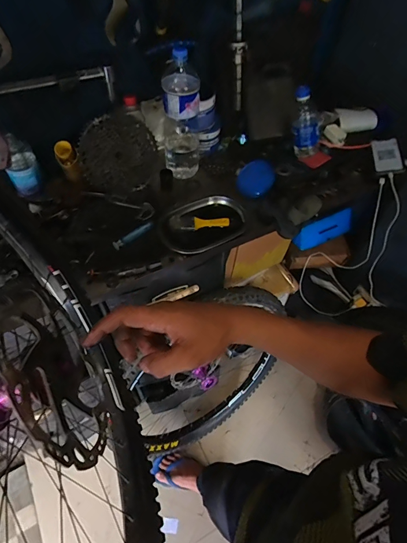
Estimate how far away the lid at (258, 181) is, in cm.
92.3
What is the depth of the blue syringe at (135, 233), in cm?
81.1
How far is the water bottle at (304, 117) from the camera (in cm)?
87.4
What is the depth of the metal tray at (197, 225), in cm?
84.4
